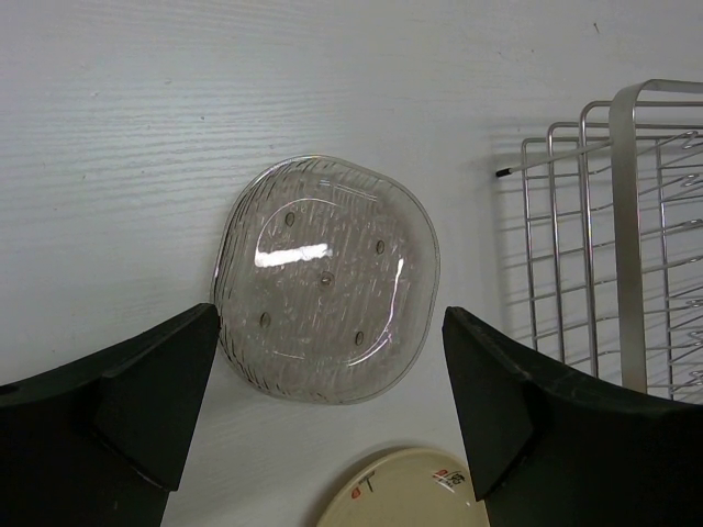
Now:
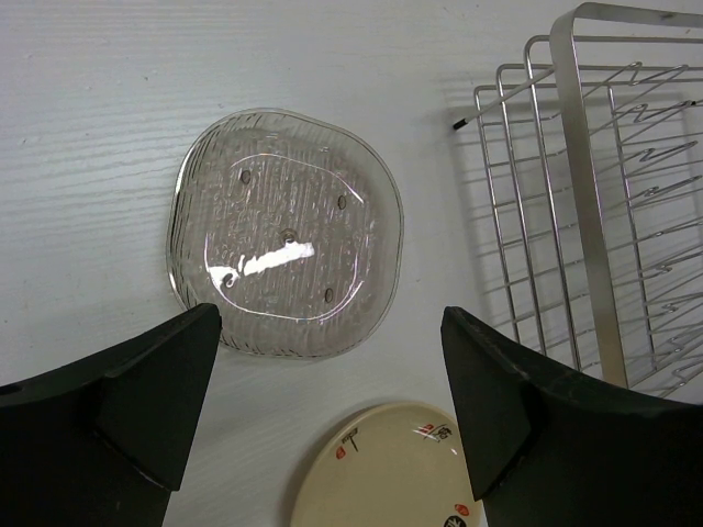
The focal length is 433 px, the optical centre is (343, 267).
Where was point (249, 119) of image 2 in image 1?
[300, 164]
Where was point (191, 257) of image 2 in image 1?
[232, 297]
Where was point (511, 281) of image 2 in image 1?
[538, 332]
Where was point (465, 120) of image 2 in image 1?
[509, 170]
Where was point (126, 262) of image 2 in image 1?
[169, 299]
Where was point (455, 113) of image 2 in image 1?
[499, 161]
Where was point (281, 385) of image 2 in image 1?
[306, 424]
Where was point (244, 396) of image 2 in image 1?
[269, 433]
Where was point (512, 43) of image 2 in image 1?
[565, 91]
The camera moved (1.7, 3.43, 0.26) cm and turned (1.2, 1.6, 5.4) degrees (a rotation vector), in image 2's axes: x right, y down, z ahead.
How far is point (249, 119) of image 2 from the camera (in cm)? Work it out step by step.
In image 1: (300, 164)
Lens distortion: small
Corrected for the turn = (300, 164) rotated by (-1.2, -1.6, -5.4) degrees = (279, 178)
Parallax in y = 178 - 119 = 59 px
Pixels from centre = 178 - 267 = -89 px
Depth = (focal length · move down - pixels from centre · move ahead) / parallax = (433 · 3.43 - (-89) · 0.26) / 59 = (1485.19 - (-23.14)) / 59 = 1508.33 / 59 = 25.6 cm
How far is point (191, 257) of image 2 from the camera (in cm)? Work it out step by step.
In image 1: (232, 297)
Lens distortion: small
Corrected for the turn = (232, 297) rotated by (-1.2, -1.6, -5.4) degrees = (223, 317)
Parallax in y = 317 - 257 = 60 px
Pixels from centre = 317 - 267 = 50 px
Depth = (focal length · move down - pixels from centre · move ahead) / parallax = (433 · 3.43 - 50 · 0.26) / 60 = (1485.19 - 13) / 60 = 1472.19 / 60 = 24.5 cm
